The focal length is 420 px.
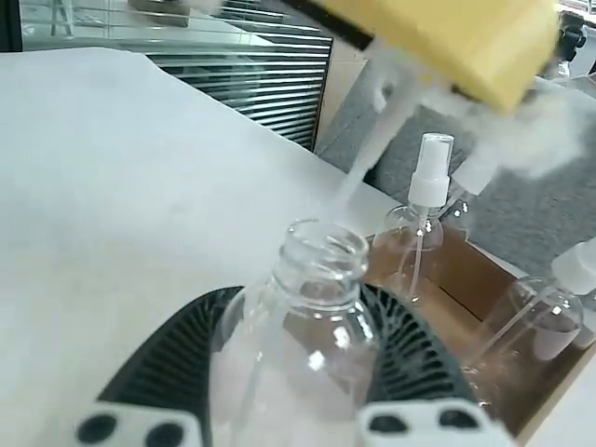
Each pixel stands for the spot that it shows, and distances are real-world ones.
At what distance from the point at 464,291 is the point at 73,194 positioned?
0.336 m

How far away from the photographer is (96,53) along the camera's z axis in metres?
0.636

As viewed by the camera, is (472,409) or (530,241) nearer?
(472,409)

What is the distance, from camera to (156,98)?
56.0cm

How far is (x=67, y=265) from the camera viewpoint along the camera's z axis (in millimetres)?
283

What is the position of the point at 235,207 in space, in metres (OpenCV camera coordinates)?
(-0.068, -0.016, 0.397)

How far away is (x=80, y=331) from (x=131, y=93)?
15.57 inches

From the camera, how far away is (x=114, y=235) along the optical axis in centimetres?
32.0

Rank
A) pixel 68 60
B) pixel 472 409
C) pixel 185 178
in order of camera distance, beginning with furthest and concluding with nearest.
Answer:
1. pixel 68 60
2. pixel 185 178
3. pixel 472 409

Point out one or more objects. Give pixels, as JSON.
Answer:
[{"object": "clear open bottle", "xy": [298, 345]}]

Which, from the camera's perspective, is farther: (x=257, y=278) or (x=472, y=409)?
(x=257, y=278)

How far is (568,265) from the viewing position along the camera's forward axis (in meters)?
0.212

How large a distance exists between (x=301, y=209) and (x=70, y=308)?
0.755ft

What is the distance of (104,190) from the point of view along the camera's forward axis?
1.192 feet

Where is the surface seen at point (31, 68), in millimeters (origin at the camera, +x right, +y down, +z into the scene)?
(-347, -196, 529)

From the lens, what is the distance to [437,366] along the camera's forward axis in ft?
0.326

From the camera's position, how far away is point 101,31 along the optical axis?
75.3cm
